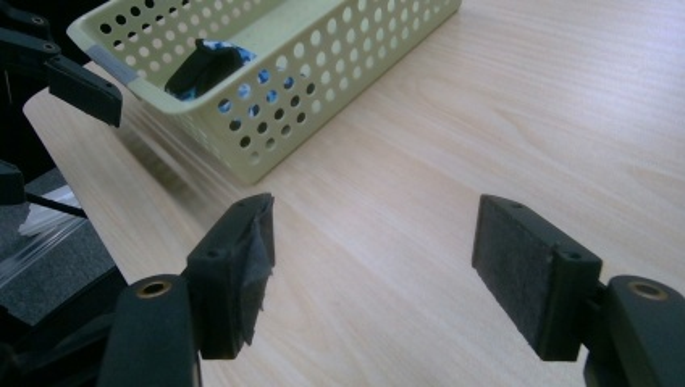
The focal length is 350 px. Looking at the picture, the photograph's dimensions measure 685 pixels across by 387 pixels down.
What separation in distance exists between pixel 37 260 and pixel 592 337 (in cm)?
142.0

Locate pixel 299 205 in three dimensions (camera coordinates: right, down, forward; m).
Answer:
(-0.028, 0.008, 0.237)

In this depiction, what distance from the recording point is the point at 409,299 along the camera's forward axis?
0.613 ft

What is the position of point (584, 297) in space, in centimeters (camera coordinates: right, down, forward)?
(4.9, 2.1, 7.0)

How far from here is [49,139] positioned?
1.144 feet

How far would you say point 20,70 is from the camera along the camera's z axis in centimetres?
18.4

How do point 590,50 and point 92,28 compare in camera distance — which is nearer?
point 590,50

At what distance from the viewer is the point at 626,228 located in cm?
18.6

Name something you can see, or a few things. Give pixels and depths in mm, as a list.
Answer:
- basket [340,66]: 259 mm

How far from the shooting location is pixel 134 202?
0.888ft

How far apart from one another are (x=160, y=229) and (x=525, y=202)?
0.24 meters

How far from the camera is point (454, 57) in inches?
11.59

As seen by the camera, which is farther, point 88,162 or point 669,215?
point 88,162

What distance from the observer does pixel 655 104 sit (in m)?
0.23

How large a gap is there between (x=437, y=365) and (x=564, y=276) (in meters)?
0.12

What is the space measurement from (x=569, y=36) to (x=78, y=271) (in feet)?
4.14

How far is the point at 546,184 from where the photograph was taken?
21.0cm

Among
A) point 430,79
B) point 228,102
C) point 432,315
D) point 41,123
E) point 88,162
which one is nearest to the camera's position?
point 432,315
